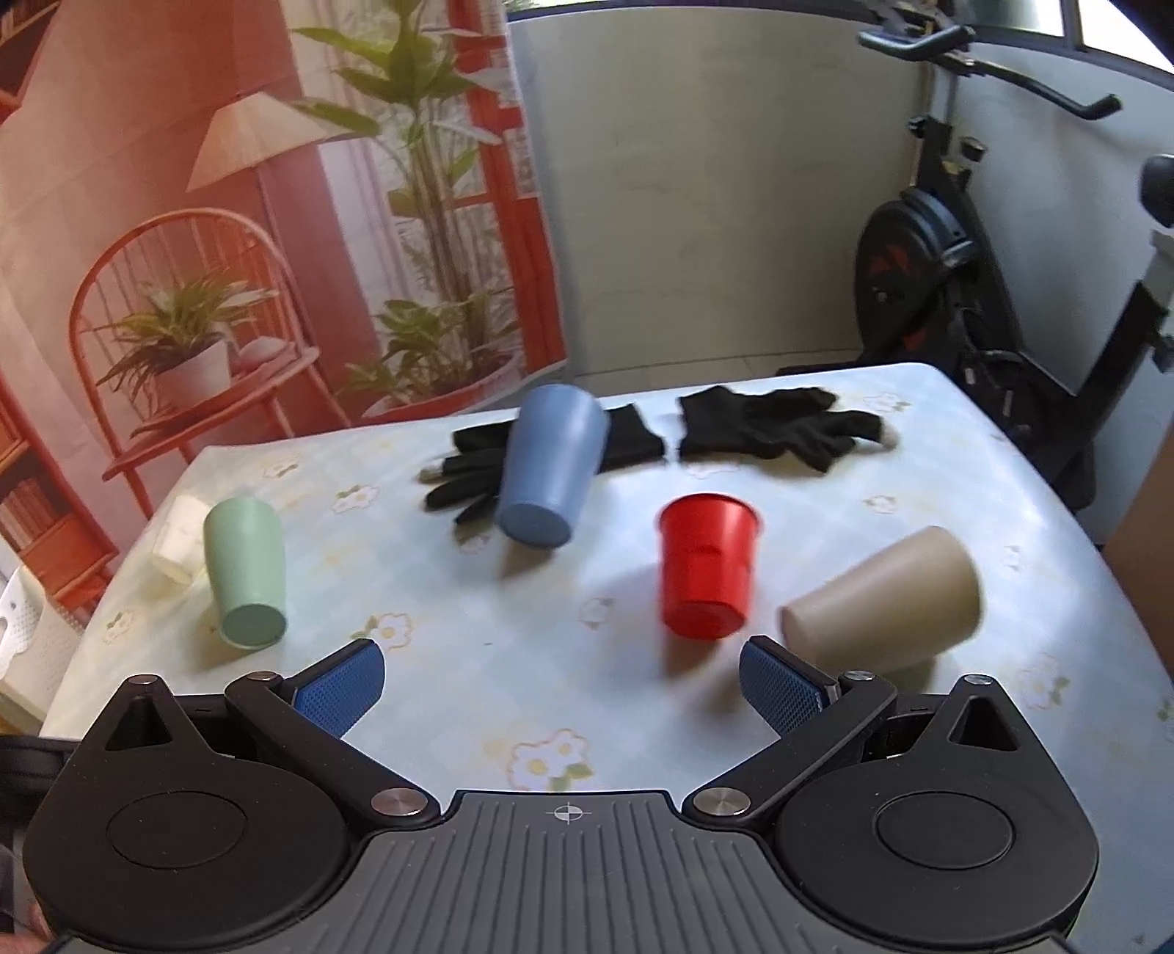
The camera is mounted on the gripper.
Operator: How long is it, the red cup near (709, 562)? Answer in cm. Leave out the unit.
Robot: 8.2
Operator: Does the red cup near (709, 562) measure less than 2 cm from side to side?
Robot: no
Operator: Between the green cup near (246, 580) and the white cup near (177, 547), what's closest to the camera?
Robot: green cup
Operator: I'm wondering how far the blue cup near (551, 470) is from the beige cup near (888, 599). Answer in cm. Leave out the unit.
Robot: 21.6
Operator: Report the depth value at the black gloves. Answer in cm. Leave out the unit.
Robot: 40.2
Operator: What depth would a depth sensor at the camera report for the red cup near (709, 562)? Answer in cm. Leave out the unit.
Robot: 27.6
